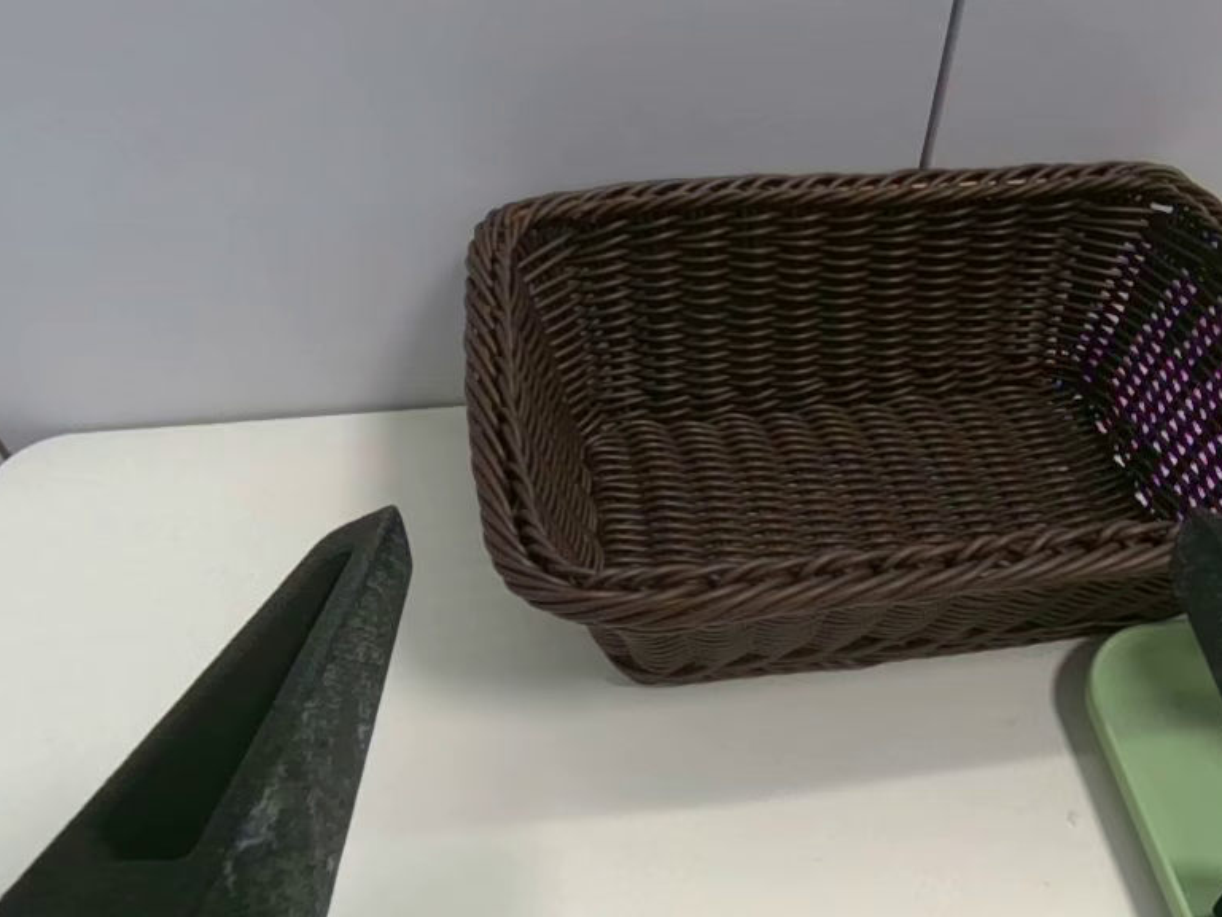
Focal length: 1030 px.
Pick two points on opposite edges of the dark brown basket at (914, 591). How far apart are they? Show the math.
Real size ≈ 19.2 cm
Opposite edges: (917, 170), (963, 652)
Apparent size = √((963 - 917)² + (652 - 170)²) = 484 px
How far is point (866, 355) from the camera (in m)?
0.45
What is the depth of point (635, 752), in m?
0.36
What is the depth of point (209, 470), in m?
0.44
